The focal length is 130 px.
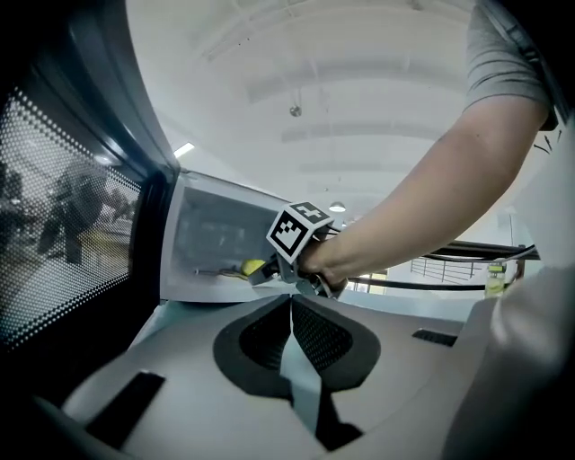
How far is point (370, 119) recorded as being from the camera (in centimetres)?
220.3

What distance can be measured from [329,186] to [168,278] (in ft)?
17.173

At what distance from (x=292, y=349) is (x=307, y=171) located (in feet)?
15.274

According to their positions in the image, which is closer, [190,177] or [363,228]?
[363,228]

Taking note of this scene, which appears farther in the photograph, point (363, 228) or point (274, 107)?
point (274, 107)

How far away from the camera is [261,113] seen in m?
2.370

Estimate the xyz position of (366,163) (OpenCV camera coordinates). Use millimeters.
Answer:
(2267, -1953, 3445)

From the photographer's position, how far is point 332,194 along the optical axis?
17.228 ft

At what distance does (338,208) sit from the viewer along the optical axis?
4.017 meters

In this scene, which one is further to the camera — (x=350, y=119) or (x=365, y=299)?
(x=350, y=119)

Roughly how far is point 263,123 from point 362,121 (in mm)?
2221

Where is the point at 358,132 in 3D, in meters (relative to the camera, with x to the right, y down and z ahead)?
(1.665, -2.307, 2.615)

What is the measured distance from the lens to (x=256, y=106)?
86.61 inches

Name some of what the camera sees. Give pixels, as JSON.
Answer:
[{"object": "microwave", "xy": [207, 242]}]

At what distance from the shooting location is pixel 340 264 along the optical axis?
0.169m

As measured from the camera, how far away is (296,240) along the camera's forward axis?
176mm

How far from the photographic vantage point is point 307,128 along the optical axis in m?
2.784

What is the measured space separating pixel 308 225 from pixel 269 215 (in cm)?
16.8
